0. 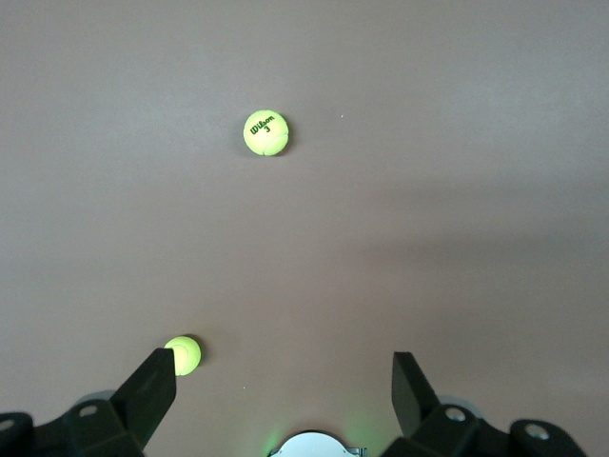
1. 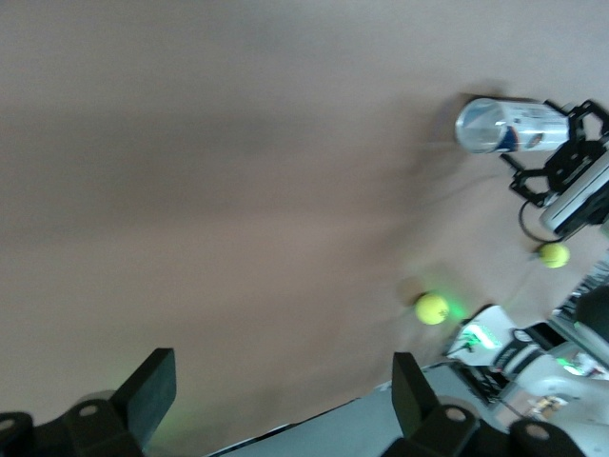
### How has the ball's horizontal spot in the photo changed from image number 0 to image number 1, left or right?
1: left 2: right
2: right

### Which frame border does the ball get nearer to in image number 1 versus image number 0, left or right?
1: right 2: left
1: right

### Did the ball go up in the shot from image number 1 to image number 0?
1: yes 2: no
1: yes

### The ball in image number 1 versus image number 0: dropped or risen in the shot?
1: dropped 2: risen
1: dropped

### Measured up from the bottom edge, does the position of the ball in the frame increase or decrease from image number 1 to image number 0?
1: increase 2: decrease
1: increase

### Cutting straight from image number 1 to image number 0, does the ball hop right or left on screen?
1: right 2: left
2: left

